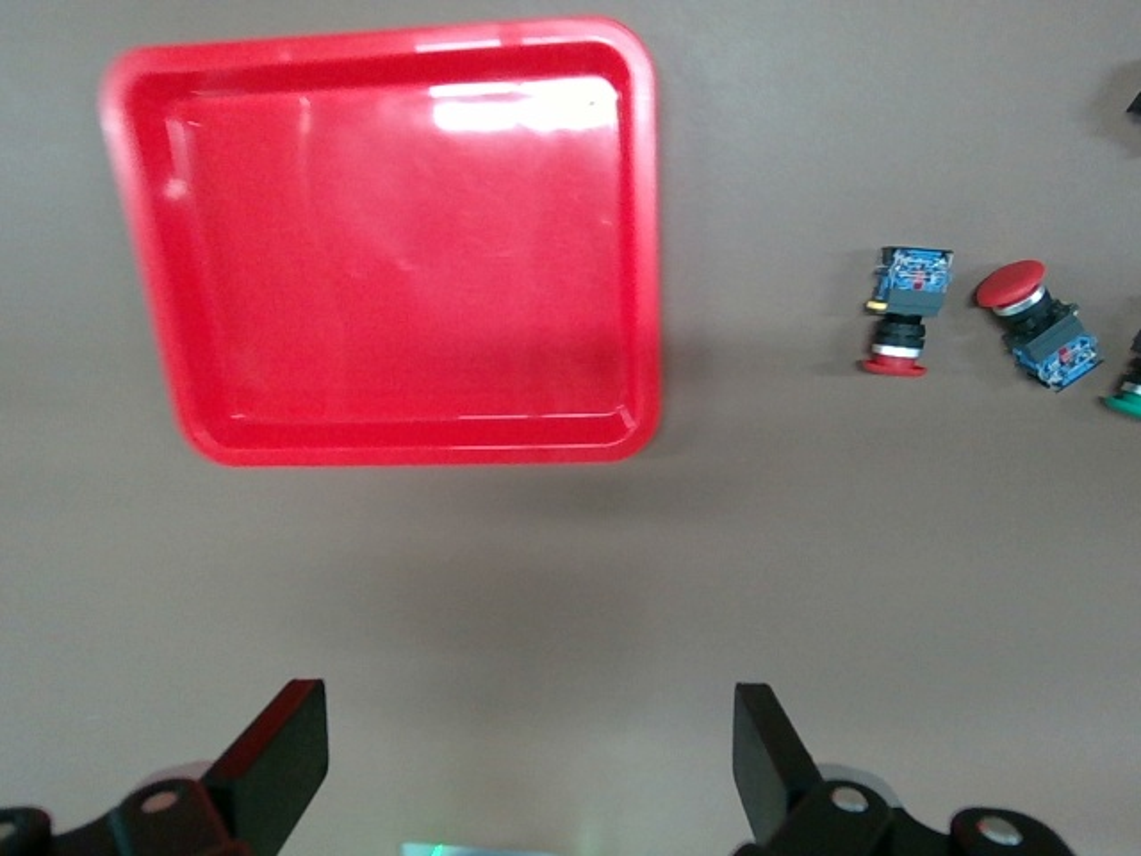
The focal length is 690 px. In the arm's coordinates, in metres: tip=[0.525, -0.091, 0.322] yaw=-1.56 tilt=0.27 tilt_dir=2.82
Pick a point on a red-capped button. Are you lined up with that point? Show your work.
Red-capped button: at (1011, 284)
Spot straight below the gripper: (603, 364)
Error right in the image ≈ 0.250 m
Error up in the image ≈ 0.054 m
Image right, in the arm's axes = (cos(yaw), sin(yaw)) = (cos(-1.56), sin(-1.56)) = (0.011, -1.000)
Image up, in the arm's axes = (-sin(yaw), cos(yaw)) = (1.000, 0.011)
Move = error right * image right + error up * image up = 0.250 * (0.011, -1.000) + 0.054 * (1.000, 0.011) = (0.057, -0.249) m
Target = tip + move = (0.525, -0.091) + (0.057, -0.249) = (0.582, -0.340) m
Distance to move = sqrt(0.057^2 + (-0.249)^2) = 0.255 m
Lined up (within 0.02 m)? 0.255 >= 0.02, so no
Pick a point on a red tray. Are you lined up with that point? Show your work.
Red tray: at (394, 230)
Spot straight below the gripper: (603, 364)
Error right in the image ≈ -0.136 m
Error up in the image ≈ 0.090 m
Image right, in the arm's axes = (cos(yaw), sin(yaw)) = (cos(-1.56), sin(-1.56)) = (0.011, -1.000)
Image up, in the arm's axes = (-sin(yaw), cos(yaw)) = (1.000, 0.011)
Move = error right * image right + error up * image up = -0.136 * (0.011, -1.000) + 0.090 * (1.000, 0.011) = (0.089, 0.137) m
Target = tip + move = (0.525, -0.091) + (0.089, 0.137) = (0.614, 0.046) m
Distance to move = sqrt(0.089^2 + 0.137^2) = 0.163 m
Lined up (within 0.02 m)? 0.163 >= 0.02, so no
